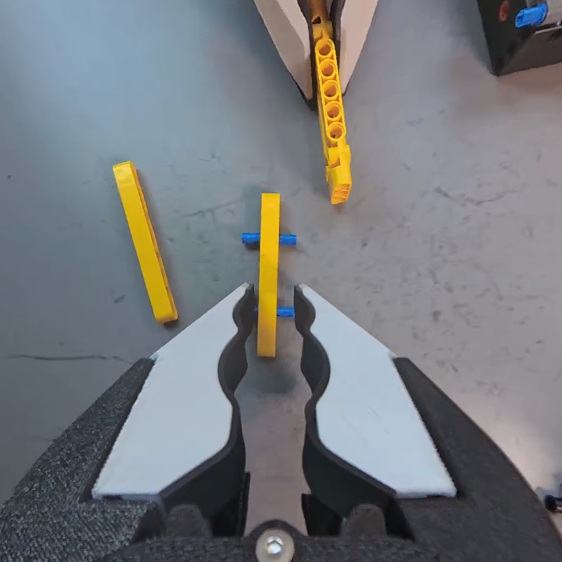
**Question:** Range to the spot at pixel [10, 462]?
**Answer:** Roughly 0.146 m

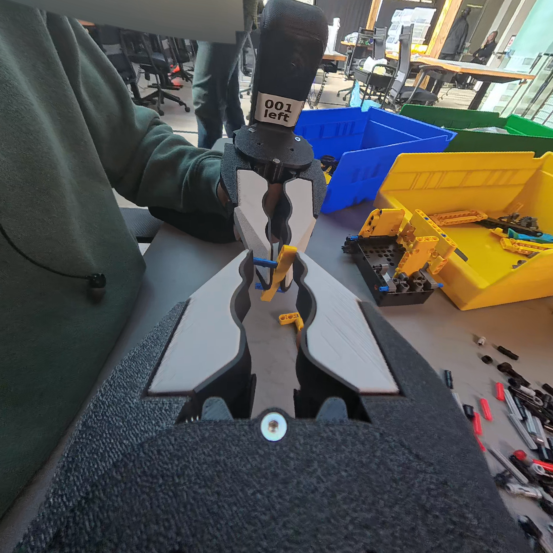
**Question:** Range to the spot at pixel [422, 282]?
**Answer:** Roughly 0.254 m

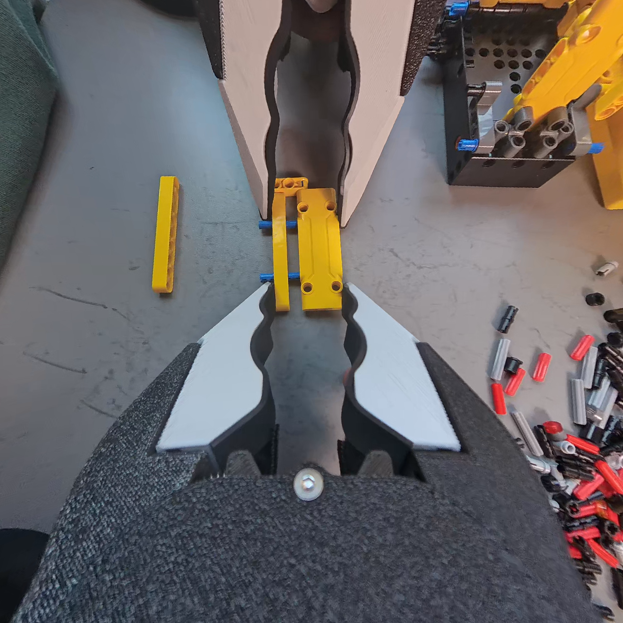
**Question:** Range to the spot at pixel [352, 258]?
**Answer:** Roughly 0.160 m

